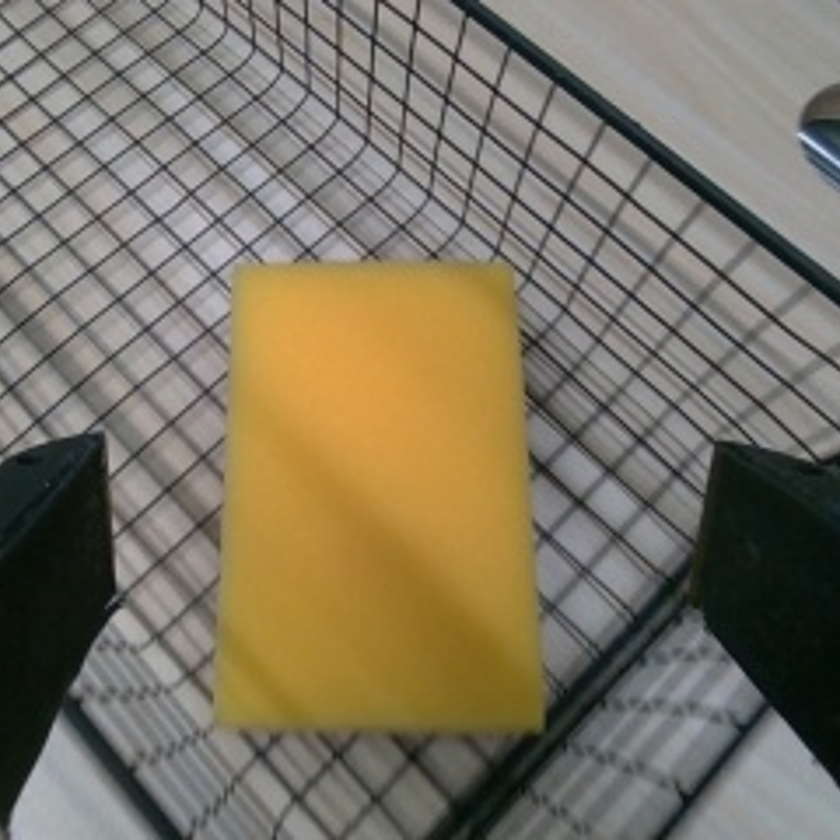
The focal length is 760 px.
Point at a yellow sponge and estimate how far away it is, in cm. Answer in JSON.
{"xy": [376, 491], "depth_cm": 16.8}
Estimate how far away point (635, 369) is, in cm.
21.2
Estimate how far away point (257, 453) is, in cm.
17.2
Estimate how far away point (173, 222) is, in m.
0.229
